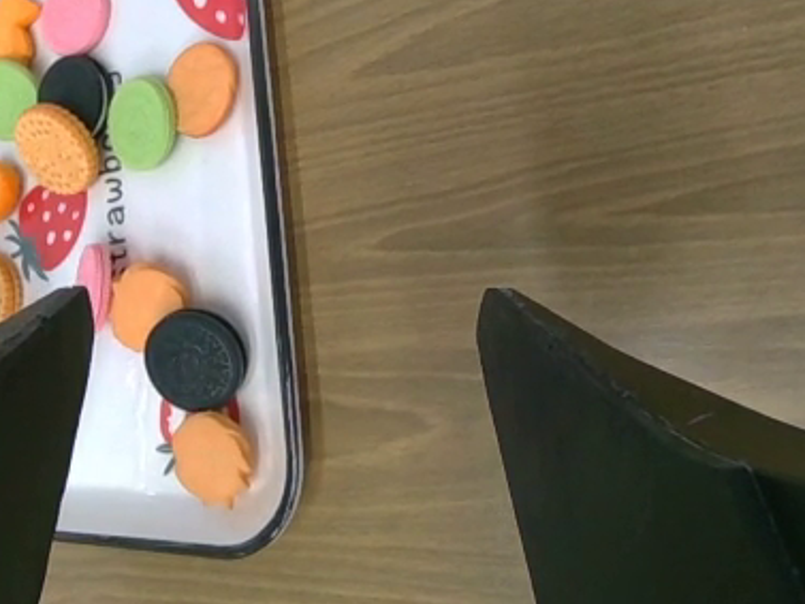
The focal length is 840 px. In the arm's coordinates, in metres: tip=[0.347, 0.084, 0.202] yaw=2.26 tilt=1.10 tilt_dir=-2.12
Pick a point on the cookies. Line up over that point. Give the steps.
Cookies: pixel (71, 126)
Where the gripper would land: (557, 290)
Offset right in the picture ≈ -0.219 m
Offset up in the picture ≈ 0.080 m
Picture right, in the arm's axes = (cos(yaw), sin(yaw)) = (cos(2.26), sin(2.26)) = (-0.636, 0.772)
Picture up, in the arm's axes = (-sin(yaw), cos(yaw)) = (-0.772, -0.636)
Move = offset right · picture right + offset up · picture up = -0.219 · (-0.636, 0.772) + 0.080 · (-0.772, -0.636) = (0.078, -0.220) m
Goal = tip + move = (0.347, 0.084) + (0.078, -0.220) = (0.425, -0.136) m
Distance to move = √(0.078² + (-0.220)²) = 0.233 m
Lined up before the move (within 0.02 m)? 0.233 ≥ 0.02, so no
